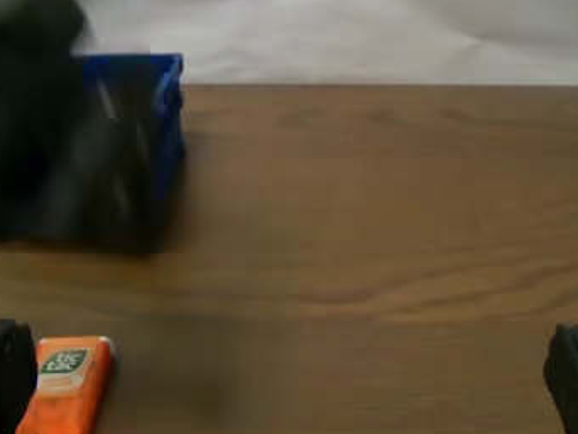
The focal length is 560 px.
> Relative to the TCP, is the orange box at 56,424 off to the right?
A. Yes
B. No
B.
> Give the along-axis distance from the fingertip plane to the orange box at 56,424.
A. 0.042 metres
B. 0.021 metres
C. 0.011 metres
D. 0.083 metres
D.
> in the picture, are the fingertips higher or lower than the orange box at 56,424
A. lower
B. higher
B.
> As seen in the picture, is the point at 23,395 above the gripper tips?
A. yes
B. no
B.
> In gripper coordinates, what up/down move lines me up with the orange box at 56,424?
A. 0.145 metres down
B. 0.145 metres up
A.
